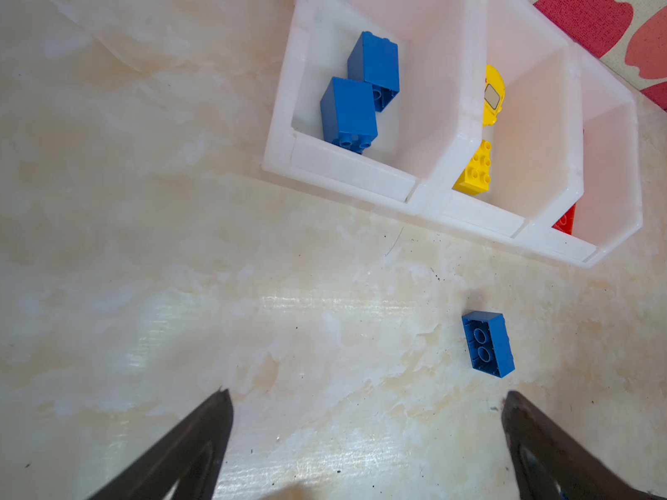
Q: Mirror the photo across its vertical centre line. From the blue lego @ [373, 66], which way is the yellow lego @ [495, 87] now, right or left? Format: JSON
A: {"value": "left"}
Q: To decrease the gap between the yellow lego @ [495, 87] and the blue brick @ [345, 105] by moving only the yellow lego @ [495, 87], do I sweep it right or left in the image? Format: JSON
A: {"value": "left"}
